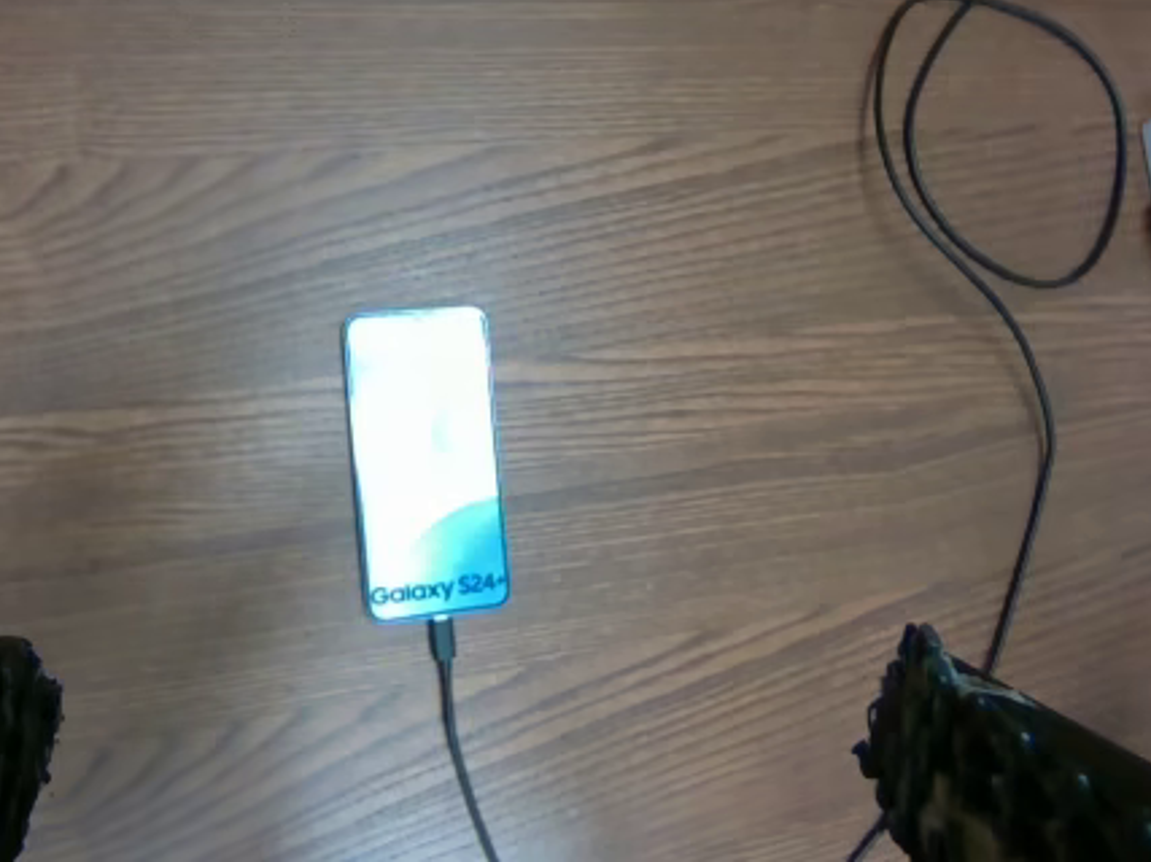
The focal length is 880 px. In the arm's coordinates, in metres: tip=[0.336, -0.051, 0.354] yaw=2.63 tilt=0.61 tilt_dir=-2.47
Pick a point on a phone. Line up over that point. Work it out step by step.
Phone: at (416, 351)
Where the gripper would land: (294, 512)
Offset right in the image ≈ 0.060 m
Offset up in the image ≈ 0.084 m
Image right, in the arm's axes = (cos(yaw), sin(yaw)) = (cos(2.63), sin(2.63)) = (-0.872, 0.490)
Image up, in the arm's axes = (-sin(yaw), cos(yaw)) = (-0.490, -0.872)
Move = offset right × image right + offset up × image up = 0.060 × (-0.872, 0.490) + 0.084 × (-0.490, -0.872) = (-0.093, -0.044) m
New position = tip + move = (0.336, -0.051) + (-0.093, -0.044) = (0.243, -0.095) m
Distance to move = √((-0.093)² + (-0.044)²) = 0.103 m
Lined up already (within 0.02 m)? 0.103 ≥ 0.02, so no
